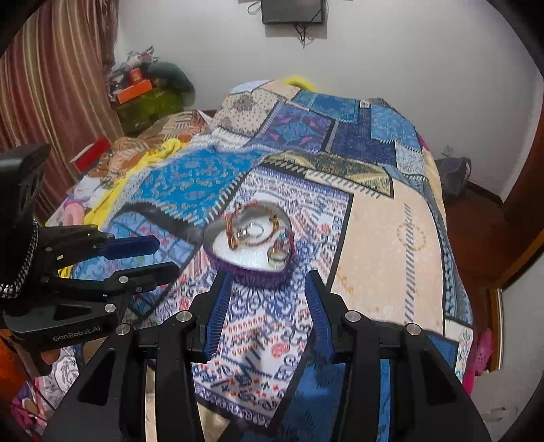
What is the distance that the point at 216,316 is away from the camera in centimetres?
8.3

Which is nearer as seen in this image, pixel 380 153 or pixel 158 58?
pixel 380 153

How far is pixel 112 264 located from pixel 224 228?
0.179m

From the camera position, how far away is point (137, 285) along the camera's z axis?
117mm

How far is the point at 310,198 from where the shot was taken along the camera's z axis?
0.307m

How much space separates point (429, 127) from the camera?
1036 millimetres

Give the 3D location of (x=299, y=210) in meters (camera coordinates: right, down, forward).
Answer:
(0.048, -0.019, 0.291)

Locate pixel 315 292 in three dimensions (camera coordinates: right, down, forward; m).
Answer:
(0.025, 0.034, 0.099)

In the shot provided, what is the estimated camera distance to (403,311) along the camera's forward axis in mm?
181

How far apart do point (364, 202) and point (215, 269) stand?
0.241 meters

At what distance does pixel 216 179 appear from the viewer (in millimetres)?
363

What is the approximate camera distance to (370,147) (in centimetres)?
53.7

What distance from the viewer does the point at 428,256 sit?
0.231 meters

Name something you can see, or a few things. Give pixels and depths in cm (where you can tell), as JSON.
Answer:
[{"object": "tin", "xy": [250, 272], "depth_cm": 19.4}, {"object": "dark screen", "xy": [292, 10]}]

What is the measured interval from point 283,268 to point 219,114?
2.105 feet

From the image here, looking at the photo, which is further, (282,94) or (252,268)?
(282,94)

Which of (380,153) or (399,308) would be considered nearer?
(399,308)

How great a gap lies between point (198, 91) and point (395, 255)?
6.126ft
